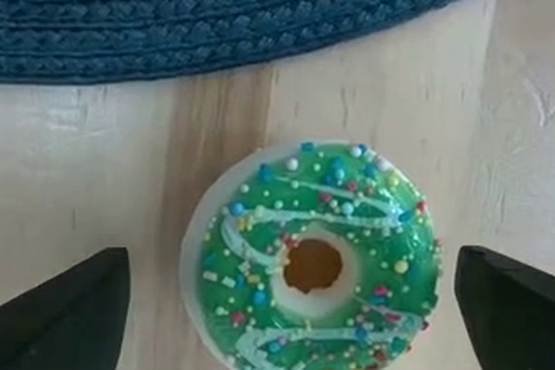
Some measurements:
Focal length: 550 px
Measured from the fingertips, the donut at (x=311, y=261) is 0.005m away.
